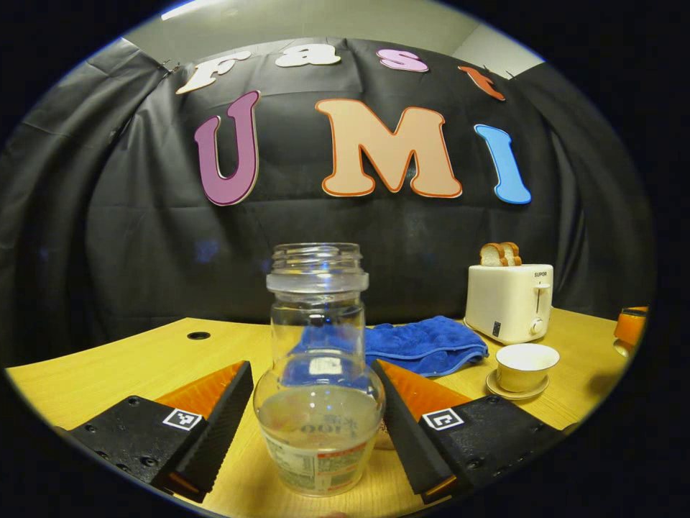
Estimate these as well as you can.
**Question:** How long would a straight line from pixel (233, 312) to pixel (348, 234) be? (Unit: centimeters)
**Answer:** 38.9

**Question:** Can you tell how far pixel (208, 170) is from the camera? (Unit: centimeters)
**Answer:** 51.7

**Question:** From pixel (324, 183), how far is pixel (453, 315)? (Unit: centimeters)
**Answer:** 51.4

